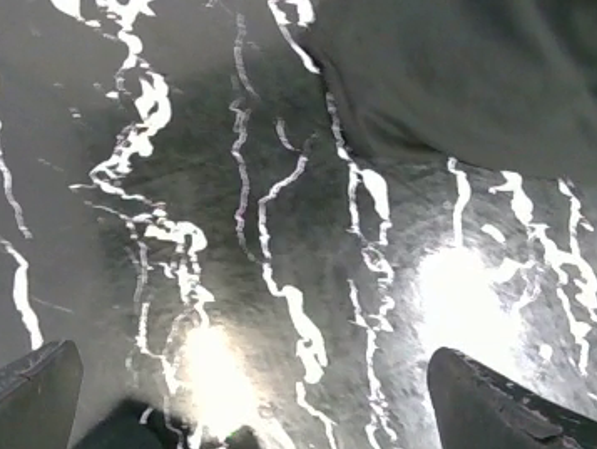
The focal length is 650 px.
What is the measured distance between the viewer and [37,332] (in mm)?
346

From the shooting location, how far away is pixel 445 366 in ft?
0.466

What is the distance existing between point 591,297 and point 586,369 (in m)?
0.038

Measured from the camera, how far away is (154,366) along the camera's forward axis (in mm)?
345

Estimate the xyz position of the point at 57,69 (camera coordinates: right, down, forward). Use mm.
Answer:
(-129, -82, 348)

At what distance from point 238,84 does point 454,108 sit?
112 mm

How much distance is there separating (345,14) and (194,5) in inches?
3.09

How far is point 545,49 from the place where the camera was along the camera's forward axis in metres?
0.347

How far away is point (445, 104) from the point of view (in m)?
0.347

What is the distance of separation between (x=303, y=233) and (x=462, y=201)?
3.31 inches

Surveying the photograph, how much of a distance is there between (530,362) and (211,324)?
0.559ft

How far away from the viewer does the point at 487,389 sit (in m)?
0.115

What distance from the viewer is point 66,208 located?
13.65 inches

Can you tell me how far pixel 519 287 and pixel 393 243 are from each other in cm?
6.9

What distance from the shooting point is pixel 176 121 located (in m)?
0.347

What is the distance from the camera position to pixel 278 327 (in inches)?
13.61

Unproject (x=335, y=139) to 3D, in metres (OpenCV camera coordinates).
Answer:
(0.019, -0.043, 0.347)

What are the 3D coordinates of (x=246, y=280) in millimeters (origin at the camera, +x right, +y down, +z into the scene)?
(-28, 30, 346)
